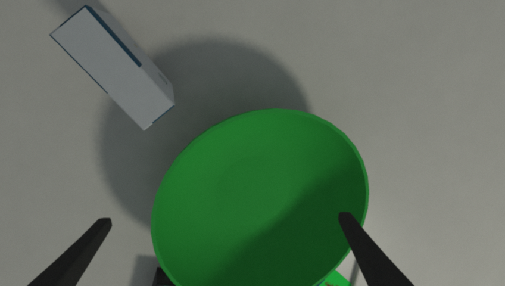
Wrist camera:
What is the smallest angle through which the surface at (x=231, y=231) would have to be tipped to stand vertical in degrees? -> 83°
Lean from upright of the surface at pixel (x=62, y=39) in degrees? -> 90°
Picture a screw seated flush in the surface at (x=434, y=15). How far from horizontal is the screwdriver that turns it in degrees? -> 90°
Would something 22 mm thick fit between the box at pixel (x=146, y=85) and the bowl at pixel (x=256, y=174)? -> Yes
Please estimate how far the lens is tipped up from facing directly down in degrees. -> 24°
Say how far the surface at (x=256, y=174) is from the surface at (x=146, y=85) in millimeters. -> 150 mm
